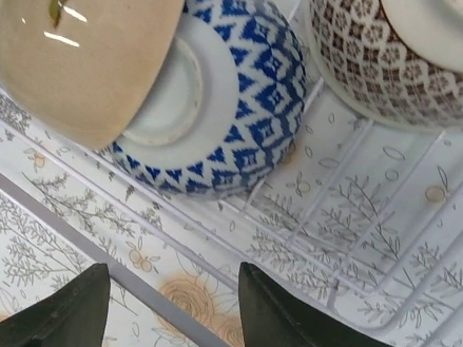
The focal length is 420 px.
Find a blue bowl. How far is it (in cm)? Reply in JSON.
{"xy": [233, 61], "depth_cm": 17.6}
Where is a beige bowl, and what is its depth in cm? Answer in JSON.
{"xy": [81, 73], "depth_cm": 16.5}
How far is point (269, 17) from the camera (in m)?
0.189
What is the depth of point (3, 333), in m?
0.084
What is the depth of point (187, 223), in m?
0.266
